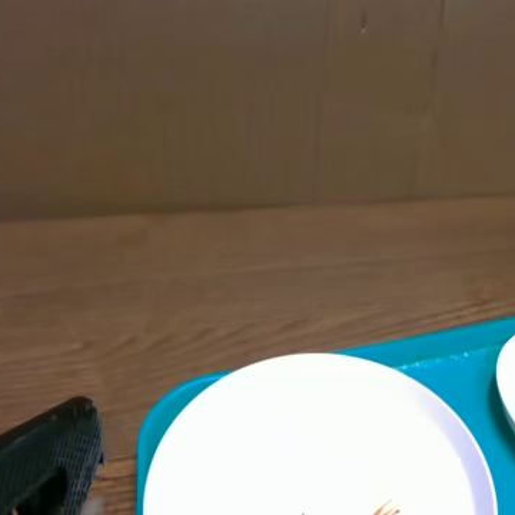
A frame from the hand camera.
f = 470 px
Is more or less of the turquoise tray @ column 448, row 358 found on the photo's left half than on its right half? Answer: Less
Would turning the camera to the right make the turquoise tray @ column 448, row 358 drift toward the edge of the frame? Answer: No
